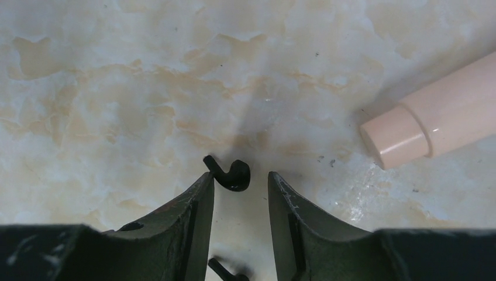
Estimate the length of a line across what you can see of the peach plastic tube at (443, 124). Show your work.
Real size: about 3.0 cm
Edge pixels: (425, 87), (455, 149)
Size in pixels = sqrt((455 - 425)^2 + (149 - 87)^2) = 69 px
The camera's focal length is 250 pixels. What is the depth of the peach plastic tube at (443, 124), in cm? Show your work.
Distance = focal length * real size / size in pixels = 250 * 3.0 / 69 = 10.9 cm
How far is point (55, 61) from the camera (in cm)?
17.3
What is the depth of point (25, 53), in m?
0.177
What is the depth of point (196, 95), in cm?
15.6
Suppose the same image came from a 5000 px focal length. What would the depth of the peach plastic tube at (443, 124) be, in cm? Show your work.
Distance = focal length * real size / size in pixels = 5000 * 3.0 / 69 = 217.4 cm
